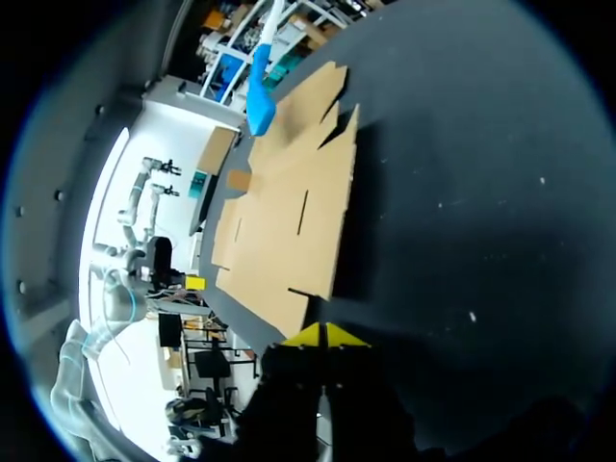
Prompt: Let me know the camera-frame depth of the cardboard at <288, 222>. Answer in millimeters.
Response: Approximately 196 mm.

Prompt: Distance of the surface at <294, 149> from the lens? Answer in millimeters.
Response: Close to 230 mm.

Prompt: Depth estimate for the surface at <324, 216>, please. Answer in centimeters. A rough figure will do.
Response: That's 15 cm.

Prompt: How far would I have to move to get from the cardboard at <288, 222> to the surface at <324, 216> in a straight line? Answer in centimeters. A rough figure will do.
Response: Best guess: 6 cm.

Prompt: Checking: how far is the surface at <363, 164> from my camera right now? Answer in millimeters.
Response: Roughly 136 mm from the viewpoint.

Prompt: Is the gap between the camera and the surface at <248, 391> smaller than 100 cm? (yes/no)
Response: no

